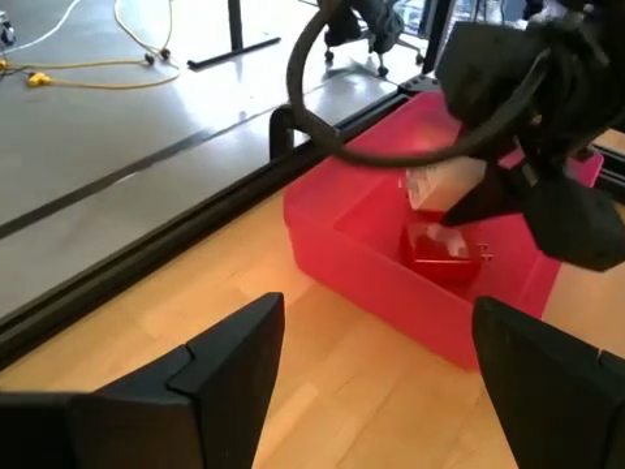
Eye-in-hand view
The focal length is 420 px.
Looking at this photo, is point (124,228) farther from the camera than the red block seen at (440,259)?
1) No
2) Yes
2
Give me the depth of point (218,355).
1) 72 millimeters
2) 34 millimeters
1
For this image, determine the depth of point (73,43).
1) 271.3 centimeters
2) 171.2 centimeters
1
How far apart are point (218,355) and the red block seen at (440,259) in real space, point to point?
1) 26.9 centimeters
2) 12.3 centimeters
1
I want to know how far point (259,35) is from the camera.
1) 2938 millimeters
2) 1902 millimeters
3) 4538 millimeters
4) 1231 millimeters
1
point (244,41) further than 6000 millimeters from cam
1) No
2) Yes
1
